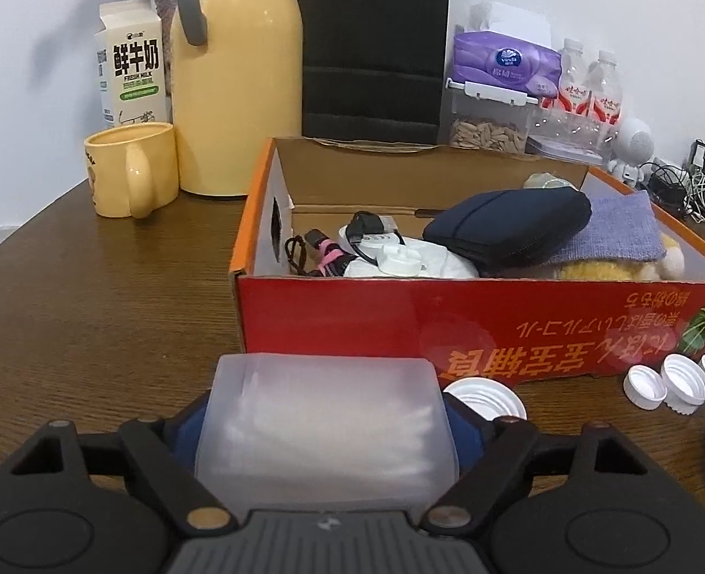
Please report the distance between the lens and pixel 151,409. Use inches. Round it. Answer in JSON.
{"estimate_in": 7}

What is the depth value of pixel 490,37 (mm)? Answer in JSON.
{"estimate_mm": 421}

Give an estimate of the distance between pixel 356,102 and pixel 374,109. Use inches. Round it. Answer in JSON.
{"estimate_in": 1}

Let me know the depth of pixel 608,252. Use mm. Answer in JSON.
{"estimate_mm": 200}

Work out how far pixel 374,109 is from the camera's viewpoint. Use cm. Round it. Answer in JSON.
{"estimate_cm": 48}

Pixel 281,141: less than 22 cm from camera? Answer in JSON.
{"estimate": false}

